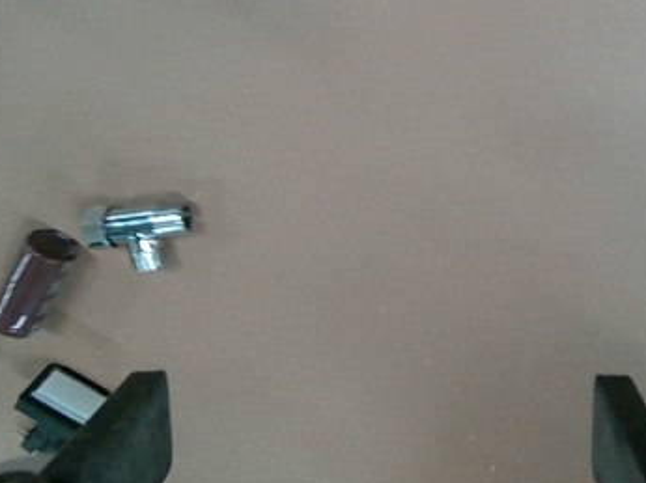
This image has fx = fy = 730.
Relative to where the hand is now, is the metal fitting at (x=142, y=228) left or right? It may not be in the frame, in which case answer "skip".
Left.
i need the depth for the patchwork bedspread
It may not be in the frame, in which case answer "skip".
skip
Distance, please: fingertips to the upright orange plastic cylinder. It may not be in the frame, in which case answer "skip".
skip
